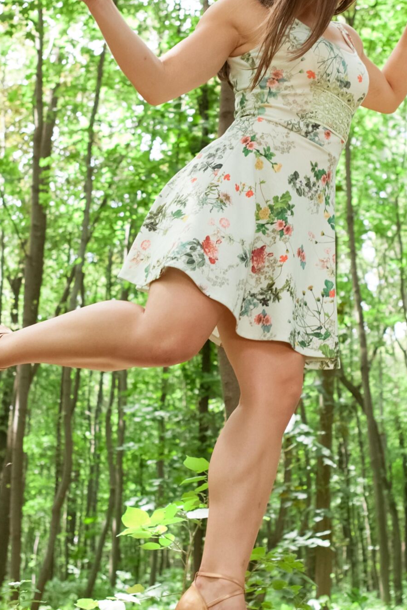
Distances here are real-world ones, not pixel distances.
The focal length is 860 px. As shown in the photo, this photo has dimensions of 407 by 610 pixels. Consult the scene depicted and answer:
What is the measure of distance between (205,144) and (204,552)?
726 centimetres

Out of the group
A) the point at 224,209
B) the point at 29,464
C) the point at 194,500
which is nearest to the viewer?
the point at 224,209

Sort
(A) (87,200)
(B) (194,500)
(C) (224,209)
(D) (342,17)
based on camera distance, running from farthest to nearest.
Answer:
(D) (342,17) > (A) (87,200) > (B) (194,500) > (C) (224,209)

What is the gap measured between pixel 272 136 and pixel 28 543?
27636mm

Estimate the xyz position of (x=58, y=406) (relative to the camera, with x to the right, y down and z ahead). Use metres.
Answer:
(-3.24, 2.27, 19.18)

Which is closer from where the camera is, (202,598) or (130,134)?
(202,598)

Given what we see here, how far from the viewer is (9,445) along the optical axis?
11843 mm

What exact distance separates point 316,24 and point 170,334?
3.26 feet

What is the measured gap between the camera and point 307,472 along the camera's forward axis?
859 centimetres

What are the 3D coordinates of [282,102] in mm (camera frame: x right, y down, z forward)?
(230, -590, 2472)

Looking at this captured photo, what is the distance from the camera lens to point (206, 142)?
8.93 m

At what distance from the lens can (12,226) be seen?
15.3 meters

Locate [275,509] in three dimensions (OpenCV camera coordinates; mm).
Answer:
(847, 2418, 10191)

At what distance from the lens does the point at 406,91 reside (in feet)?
9.51

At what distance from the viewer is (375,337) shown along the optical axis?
2194 cm

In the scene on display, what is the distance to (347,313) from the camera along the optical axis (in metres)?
11.1

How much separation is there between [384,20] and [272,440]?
10518 mm

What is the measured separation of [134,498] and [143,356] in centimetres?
432

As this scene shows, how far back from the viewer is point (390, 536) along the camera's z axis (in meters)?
30.8

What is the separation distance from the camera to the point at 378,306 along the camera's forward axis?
18641 mm

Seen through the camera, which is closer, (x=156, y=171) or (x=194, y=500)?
(x=194, y=500)

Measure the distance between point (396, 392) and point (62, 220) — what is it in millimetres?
14880

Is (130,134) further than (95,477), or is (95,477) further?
(95,477)
